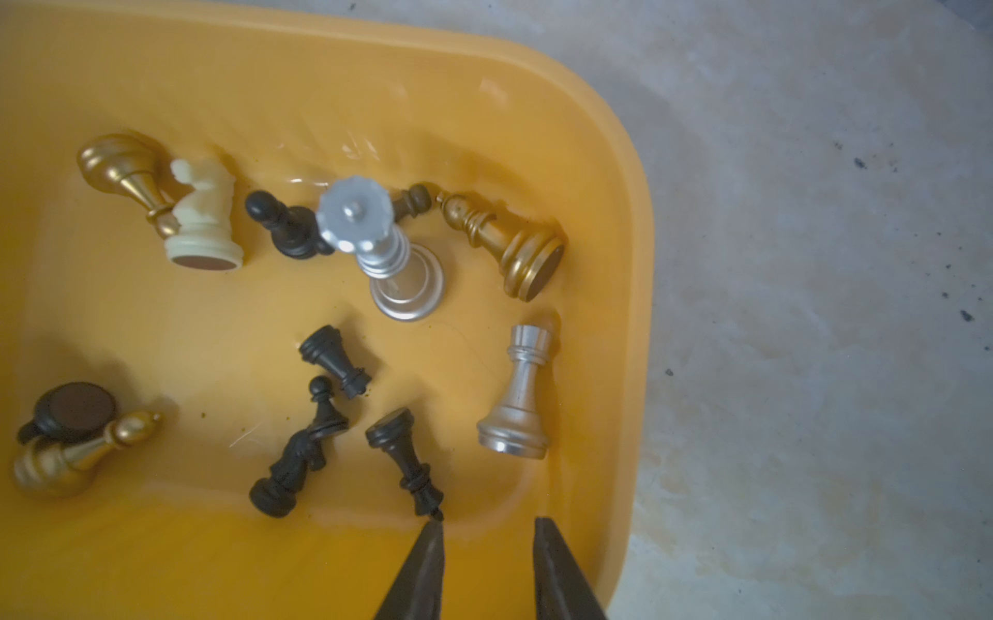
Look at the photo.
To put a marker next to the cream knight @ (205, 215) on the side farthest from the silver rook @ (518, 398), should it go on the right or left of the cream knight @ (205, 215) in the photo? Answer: left
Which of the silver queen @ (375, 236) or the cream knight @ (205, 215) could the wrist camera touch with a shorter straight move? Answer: the silver queen
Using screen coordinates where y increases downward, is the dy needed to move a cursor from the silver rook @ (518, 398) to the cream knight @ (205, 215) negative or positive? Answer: negative
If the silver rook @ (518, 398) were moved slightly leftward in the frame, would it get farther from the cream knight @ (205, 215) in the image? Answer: no
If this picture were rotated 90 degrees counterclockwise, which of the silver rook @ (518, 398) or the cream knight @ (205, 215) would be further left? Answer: the cream knight
